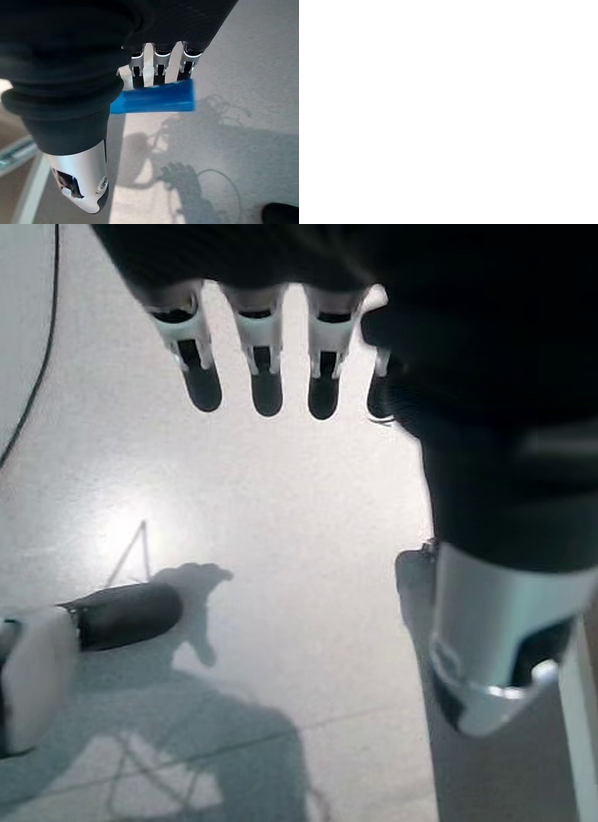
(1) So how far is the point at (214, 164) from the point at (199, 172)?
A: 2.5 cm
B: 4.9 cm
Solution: B
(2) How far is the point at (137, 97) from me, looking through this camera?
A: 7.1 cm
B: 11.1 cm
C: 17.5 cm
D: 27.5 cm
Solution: C
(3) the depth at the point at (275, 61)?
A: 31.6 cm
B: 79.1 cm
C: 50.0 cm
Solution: C
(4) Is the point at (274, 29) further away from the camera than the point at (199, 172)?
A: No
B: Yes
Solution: B
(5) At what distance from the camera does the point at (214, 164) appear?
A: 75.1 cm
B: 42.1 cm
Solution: B
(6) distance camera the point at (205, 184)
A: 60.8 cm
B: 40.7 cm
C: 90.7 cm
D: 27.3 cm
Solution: B
